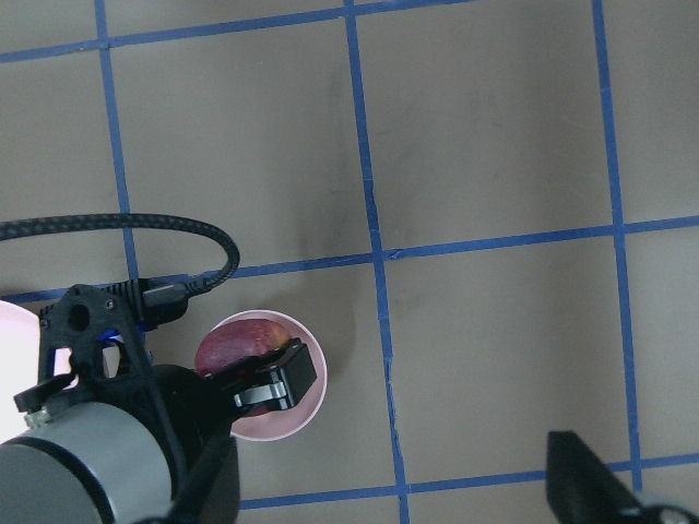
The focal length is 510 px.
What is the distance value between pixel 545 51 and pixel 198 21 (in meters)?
0.333

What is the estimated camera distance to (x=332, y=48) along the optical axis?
0.484 metres

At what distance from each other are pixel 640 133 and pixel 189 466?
482mm

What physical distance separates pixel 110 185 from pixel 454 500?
46.6 centimetres

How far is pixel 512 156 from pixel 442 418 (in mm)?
267

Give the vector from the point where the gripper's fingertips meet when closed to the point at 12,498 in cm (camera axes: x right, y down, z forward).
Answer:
(-14.9, 3.7, 4.3)

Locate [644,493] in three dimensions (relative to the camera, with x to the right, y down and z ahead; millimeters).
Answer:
(292, 229, 501)

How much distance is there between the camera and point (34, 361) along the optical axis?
50.6cm

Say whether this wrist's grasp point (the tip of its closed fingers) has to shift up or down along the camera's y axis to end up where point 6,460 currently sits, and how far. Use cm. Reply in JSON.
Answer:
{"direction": "down", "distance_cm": 2.7}

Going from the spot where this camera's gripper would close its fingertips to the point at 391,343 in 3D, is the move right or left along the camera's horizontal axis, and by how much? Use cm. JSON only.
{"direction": "right", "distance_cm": 2.8}

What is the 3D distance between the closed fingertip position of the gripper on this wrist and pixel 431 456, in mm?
382

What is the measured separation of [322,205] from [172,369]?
0.238 metres

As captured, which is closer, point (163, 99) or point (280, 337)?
point (280, 337)

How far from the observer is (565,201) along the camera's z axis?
0.490 metres

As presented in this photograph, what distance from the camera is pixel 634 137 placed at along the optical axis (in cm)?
48.5

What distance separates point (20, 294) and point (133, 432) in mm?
339

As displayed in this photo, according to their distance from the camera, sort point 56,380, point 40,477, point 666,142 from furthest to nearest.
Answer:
1. point 666,142
2. point 56,380
3. point 40,477

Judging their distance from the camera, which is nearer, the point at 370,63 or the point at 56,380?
the point at 56,380

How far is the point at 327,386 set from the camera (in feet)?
1.666

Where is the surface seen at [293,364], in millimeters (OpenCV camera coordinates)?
(-41, 71, 361)

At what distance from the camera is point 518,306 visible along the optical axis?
19.59 inches

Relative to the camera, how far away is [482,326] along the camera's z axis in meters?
0.500

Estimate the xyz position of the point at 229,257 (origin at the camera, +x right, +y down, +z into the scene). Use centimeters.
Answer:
(-11.7, -0.6, 49.1)

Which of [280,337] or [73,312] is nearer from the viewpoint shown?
[73,312]

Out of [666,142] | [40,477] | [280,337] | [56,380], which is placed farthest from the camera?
[666,142]

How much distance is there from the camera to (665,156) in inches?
19.10

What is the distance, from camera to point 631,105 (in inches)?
19.00
